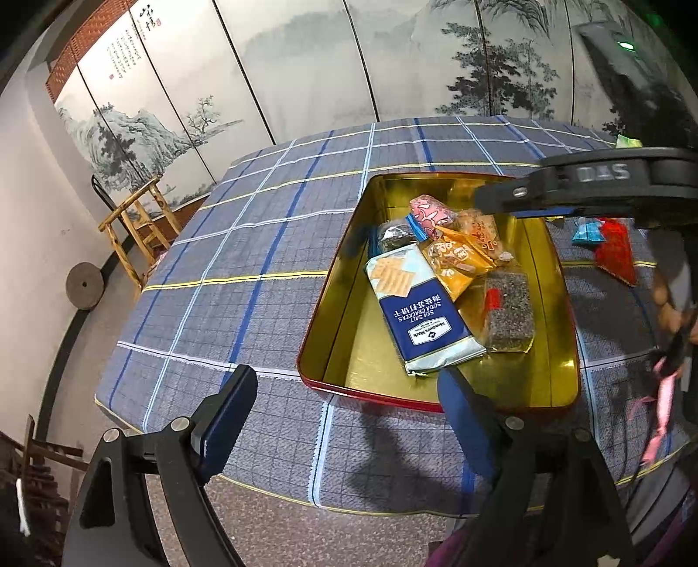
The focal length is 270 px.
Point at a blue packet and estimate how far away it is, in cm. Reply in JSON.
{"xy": [432, 337], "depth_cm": 18.2}
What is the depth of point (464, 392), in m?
0.082
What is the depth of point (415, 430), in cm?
16.3
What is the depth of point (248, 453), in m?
0.176
